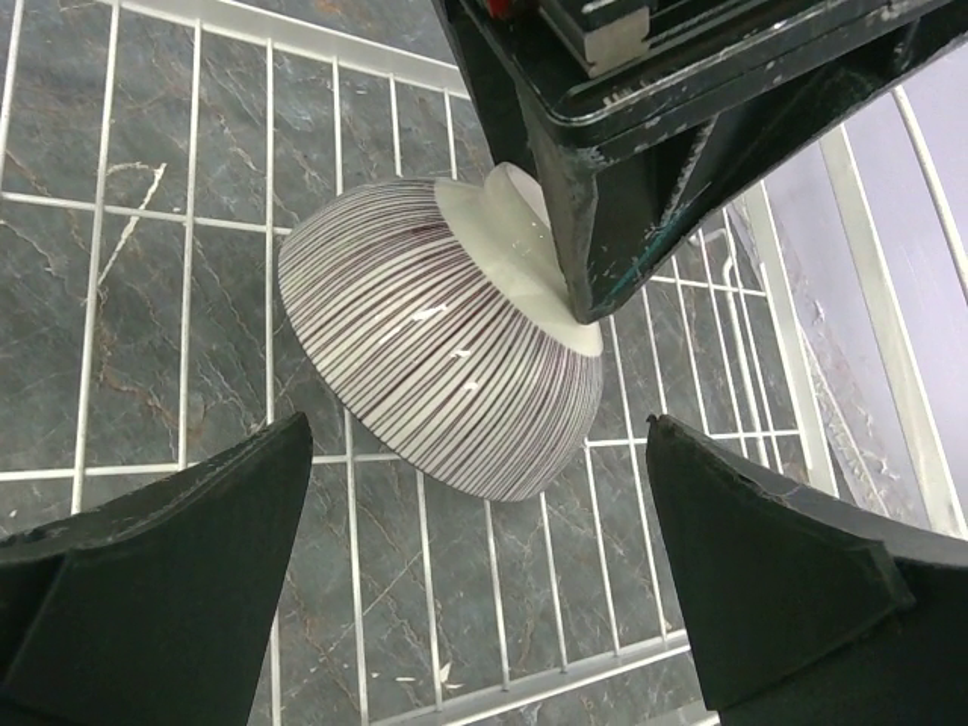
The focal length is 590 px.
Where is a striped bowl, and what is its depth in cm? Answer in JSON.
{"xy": [421, 286], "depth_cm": 13.9}
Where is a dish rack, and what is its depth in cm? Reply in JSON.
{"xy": [723, 294], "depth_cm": 41.0}
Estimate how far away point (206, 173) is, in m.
0.252
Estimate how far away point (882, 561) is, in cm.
6.2
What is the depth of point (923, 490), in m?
0.281
